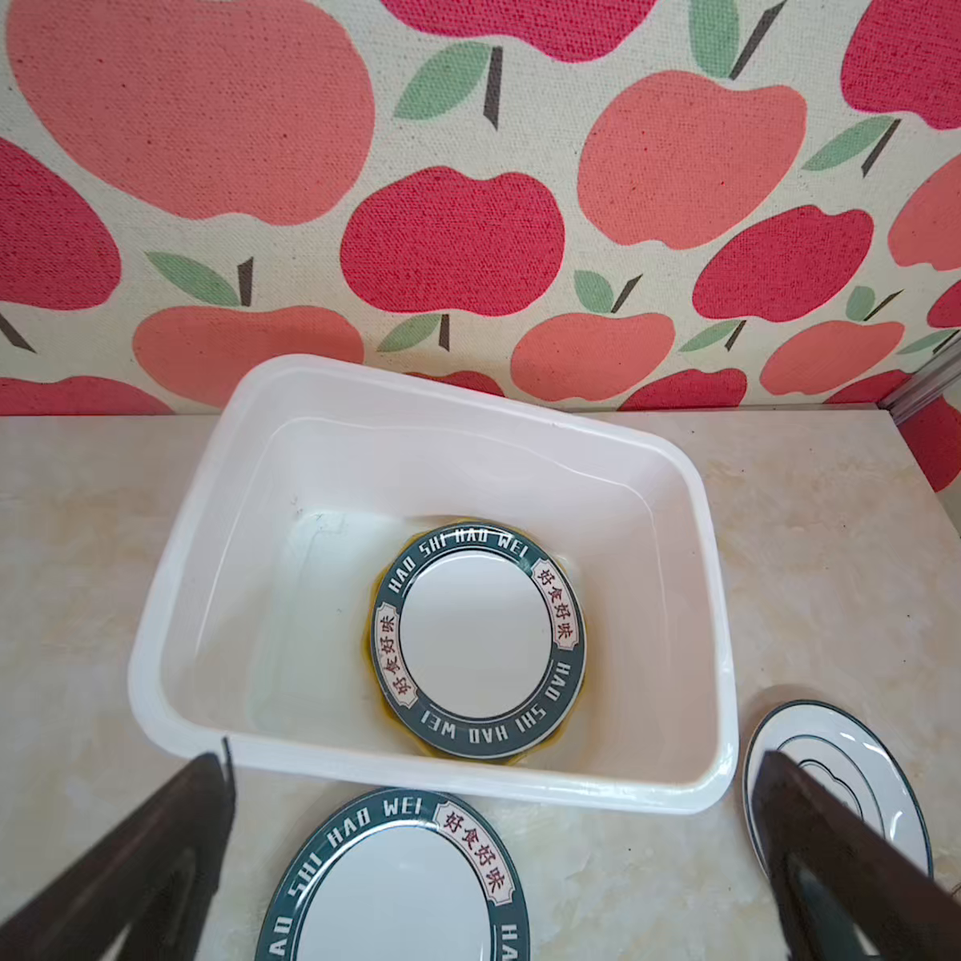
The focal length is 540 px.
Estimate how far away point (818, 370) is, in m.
0.708
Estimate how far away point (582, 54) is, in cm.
34.0
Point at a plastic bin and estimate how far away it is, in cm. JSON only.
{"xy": [350, 455], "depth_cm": 43.1}
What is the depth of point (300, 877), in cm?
36.9
